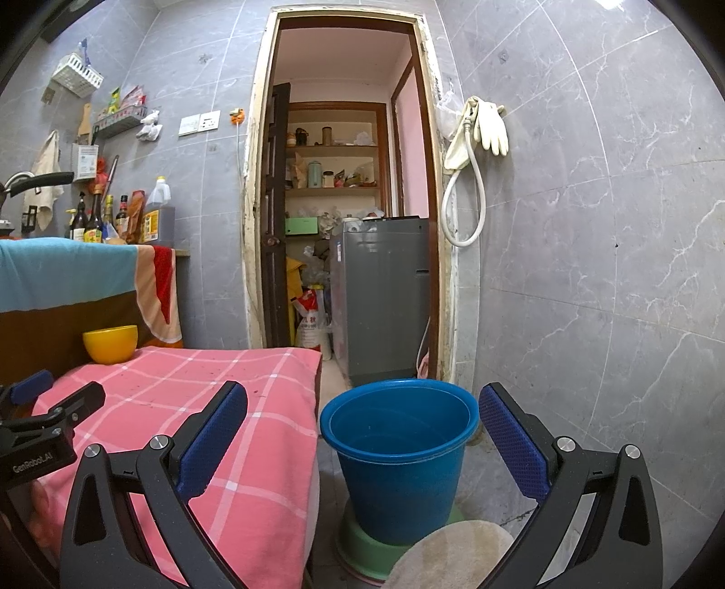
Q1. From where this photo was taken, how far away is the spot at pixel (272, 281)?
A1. Somewhere near 1591 millimetres.

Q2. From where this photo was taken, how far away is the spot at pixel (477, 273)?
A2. Somewhere near 934 millimetres.

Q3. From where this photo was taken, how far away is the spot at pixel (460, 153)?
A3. Somewhere near 752 millimetres.

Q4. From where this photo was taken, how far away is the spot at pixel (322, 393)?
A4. Somewhere near 1307 millimetres.

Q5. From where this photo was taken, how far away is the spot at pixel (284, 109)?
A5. Somewhere near 1468 millimetres.

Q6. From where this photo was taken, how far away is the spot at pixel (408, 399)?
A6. Somewhere near 525 millimetres.

